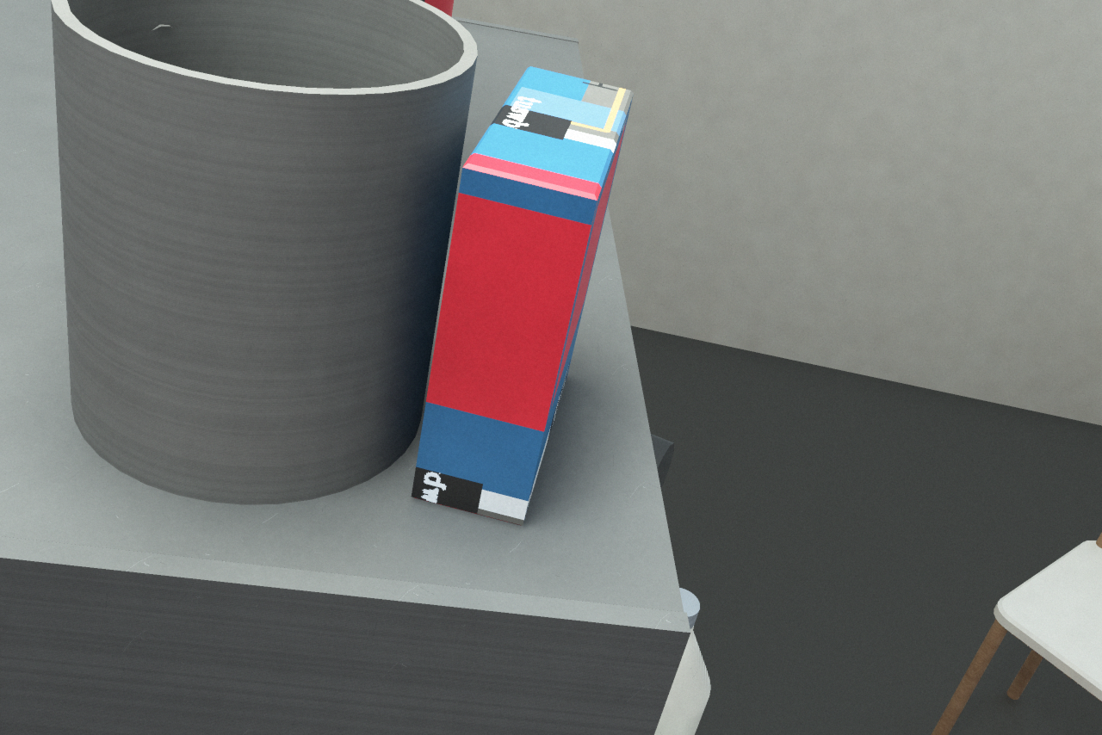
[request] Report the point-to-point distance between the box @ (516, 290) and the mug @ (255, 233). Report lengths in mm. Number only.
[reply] 54
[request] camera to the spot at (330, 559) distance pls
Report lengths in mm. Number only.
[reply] 247
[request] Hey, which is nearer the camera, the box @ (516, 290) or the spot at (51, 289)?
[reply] box @ (516, 290)
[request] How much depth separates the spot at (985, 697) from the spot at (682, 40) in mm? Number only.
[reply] 632
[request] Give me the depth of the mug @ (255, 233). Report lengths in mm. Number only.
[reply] 220
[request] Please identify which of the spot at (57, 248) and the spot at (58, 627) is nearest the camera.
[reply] spot at (58, 627)
